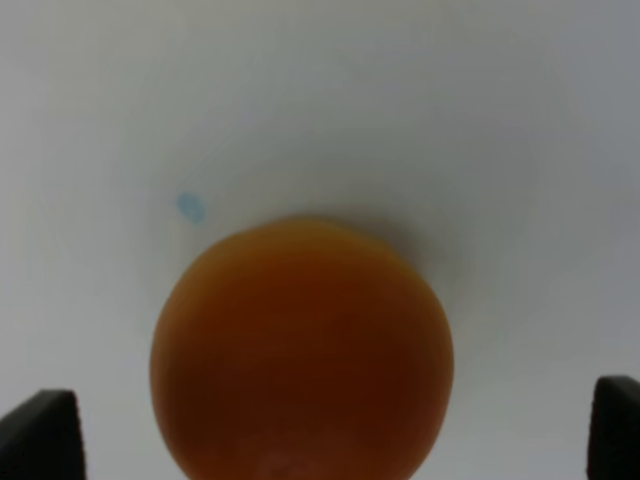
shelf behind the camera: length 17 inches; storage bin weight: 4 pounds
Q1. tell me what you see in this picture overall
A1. a smooth, round red-orange object, maybe a fruit, sits on a pale surface and is cut off by the bottom of the frame. there's a small blue mark on the surface near it, and dark gripper tips show at the lower left and right edges. the view is a bit blurry.

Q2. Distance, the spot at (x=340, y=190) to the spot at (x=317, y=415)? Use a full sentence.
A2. A string stretched from the spot at (x=340, y=190) to the spot at (x=317, y=415) would measure 5.8 cm.

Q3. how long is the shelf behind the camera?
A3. the shelf behind the camera is 17 inches long.

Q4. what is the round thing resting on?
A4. a pale, whitish surface

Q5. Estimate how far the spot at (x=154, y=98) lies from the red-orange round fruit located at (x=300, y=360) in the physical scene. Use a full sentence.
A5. The direct distance between the red-orange round fruit located at (x=300, y=360) and the spot at (x=154, y=98) works out to 7.0 cm.

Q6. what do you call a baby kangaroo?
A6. a joey

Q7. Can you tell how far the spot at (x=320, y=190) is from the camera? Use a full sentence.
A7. Relative to the camera, the spot at (x=320, y=190) sits at a depth of 16.1 cm.

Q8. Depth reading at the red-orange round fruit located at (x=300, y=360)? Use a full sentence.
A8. In camera coordinates, the red-orange round fruit located at (x=300, y=360) has a depth of 12.6 cm.

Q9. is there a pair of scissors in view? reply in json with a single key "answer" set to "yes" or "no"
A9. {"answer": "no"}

